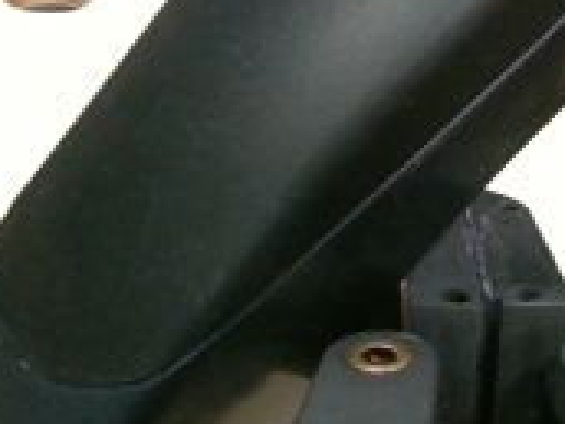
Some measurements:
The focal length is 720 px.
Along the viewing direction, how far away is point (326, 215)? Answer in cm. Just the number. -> 8
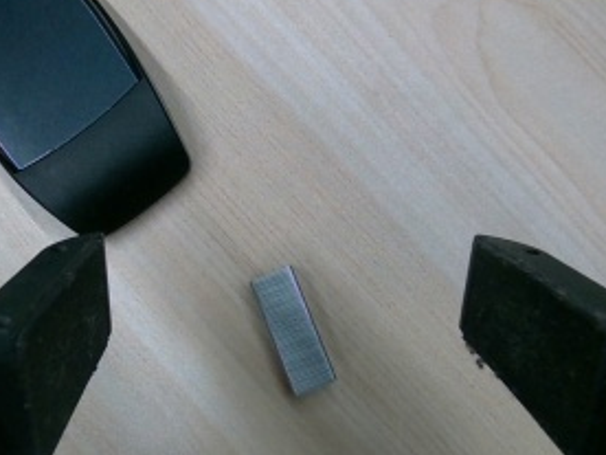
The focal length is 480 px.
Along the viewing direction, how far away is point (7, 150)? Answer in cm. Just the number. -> 12
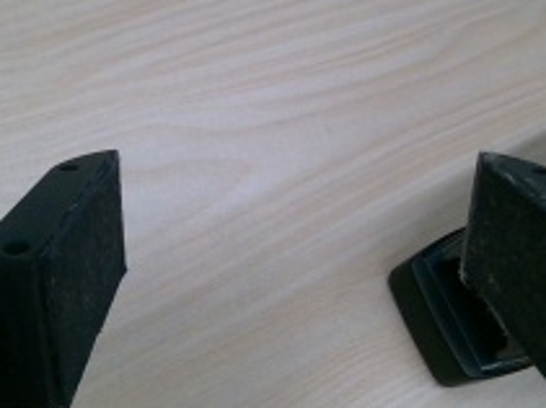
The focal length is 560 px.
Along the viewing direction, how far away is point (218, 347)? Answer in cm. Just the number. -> 18
